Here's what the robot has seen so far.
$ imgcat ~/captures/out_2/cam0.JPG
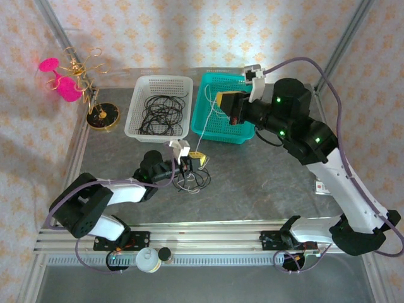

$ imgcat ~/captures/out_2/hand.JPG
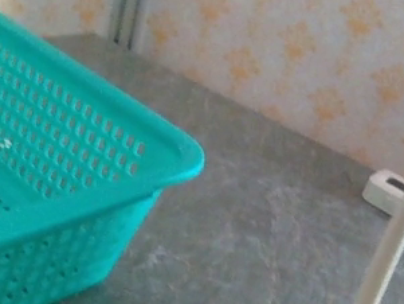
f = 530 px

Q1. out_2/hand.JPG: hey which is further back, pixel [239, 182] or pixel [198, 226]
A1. Pixel [239, 182]

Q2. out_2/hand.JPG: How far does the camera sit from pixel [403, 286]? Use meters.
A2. Around 0.433 m

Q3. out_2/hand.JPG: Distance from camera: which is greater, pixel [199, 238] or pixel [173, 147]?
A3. Pixel [199, 238]

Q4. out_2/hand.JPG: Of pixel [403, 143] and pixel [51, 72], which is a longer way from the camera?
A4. Pixel [403, 143]

